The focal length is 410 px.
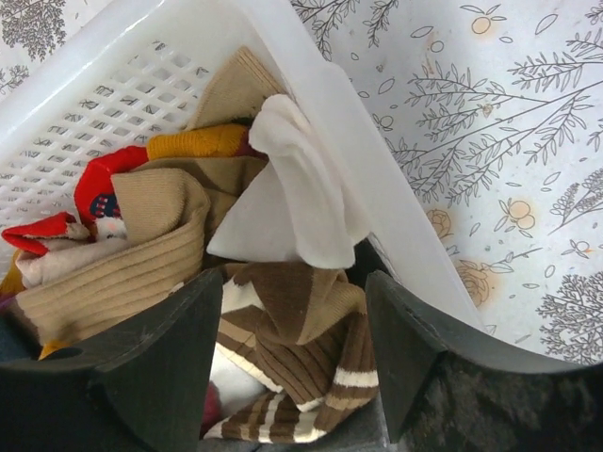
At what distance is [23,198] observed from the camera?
0.708 ft

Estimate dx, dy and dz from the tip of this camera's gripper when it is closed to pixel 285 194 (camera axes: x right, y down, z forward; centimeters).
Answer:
(-0.4, -3.3, 2.2)

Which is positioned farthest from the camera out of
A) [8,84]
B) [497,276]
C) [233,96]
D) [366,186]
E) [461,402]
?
[8,84]

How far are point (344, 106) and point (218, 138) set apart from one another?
0.097 metres

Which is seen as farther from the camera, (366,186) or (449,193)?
(449,193)

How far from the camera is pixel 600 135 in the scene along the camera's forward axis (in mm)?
202

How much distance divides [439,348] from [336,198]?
73mm

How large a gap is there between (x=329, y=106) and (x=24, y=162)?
0.502 feet

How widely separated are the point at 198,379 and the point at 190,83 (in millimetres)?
134

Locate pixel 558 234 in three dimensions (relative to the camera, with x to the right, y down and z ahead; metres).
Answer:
(0.136, 0.004, 0.216)

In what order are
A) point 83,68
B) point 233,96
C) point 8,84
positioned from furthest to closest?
point 8,84 > point 233,96 > point 83,68

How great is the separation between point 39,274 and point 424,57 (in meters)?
0.239

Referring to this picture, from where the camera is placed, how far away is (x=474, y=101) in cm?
21.5

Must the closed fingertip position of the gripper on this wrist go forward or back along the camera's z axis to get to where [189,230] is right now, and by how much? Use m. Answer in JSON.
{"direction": "forward", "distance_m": 0.044}

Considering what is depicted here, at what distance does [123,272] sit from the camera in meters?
0.198

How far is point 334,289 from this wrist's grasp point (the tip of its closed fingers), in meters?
0.025

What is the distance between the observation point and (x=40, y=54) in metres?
0.281

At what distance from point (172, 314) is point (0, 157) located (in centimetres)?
14.4

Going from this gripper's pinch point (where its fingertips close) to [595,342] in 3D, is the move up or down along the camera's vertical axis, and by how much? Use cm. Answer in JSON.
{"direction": "down", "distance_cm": 4.3}

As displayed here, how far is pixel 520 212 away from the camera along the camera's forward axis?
219 millimetres

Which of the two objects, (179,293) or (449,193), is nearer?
(179,293)

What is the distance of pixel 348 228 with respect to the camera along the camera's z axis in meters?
0.147

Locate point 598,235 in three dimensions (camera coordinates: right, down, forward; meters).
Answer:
(0.154, 0.005, 0.211)

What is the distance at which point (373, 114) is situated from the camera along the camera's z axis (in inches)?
9.03

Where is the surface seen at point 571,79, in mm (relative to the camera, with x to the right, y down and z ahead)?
(133, -72, 201)

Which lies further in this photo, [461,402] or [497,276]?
[497,276]

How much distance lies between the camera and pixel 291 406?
19.9 centimetres
